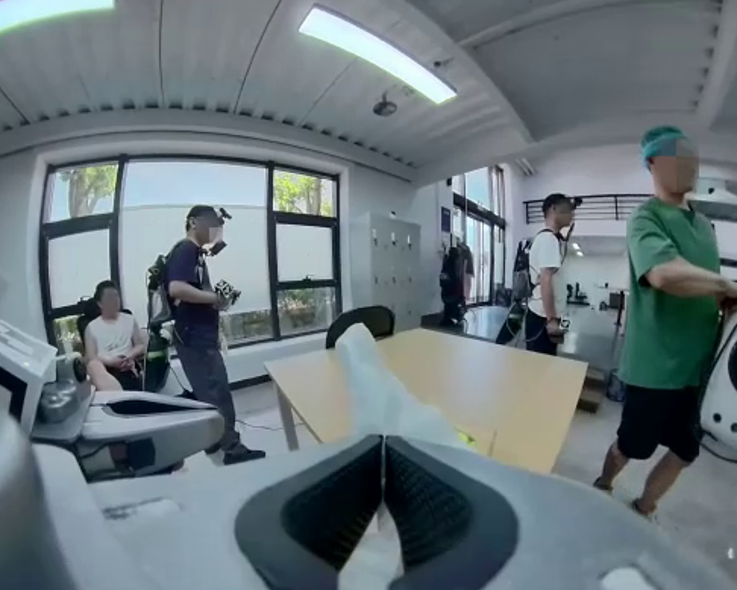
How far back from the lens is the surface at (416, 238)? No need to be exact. Maybe 3.0 m.
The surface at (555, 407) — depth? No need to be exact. Depth: 0.5 m.
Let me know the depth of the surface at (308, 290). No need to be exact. That's 2.9 m.
